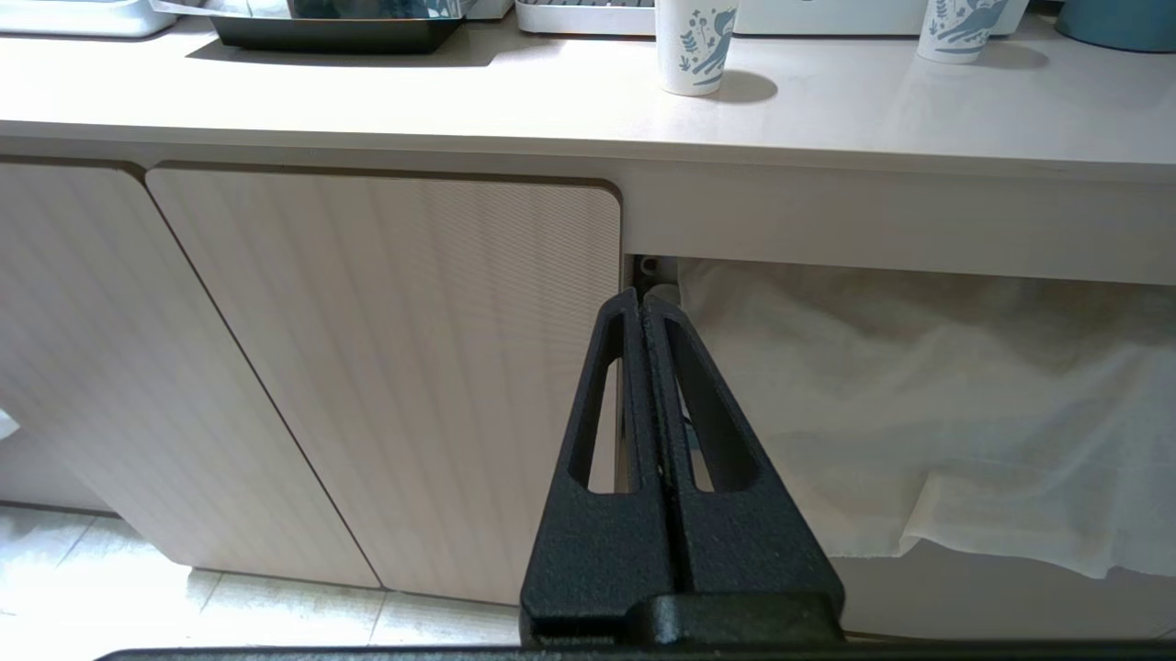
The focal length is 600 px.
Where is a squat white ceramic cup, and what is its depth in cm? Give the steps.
Pixel: (687, 51)
Opposite edges: (657, 47), (728, 47)
Span in pixels = 728 - 657 = 71 px
Physical span: about 5.5 cm
Distance from the camera = focal length * physical span / span in pixels = 600 * 5.5 / 71 = 46.5 cm
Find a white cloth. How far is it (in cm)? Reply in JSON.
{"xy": [957, 397], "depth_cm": 71.3}
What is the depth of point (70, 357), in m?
0.703
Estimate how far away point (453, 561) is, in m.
0.944
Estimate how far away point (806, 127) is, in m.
0.448
